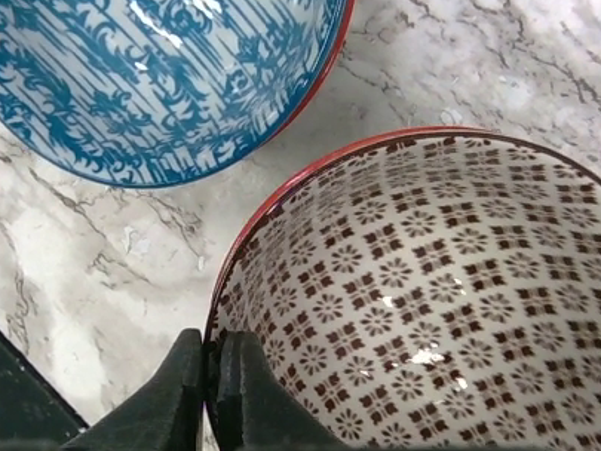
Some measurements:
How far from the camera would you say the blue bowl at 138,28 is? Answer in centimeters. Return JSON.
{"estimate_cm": 19.4}

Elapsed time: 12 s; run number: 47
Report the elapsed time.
The elapsed time is 12 s.

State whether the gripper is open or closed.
Closed on a bowl's rim.

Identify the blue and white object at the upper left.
It is a bowl.

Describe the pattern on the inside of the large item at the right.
It has rows of small reddish-brown flower shapes on a whitish background.

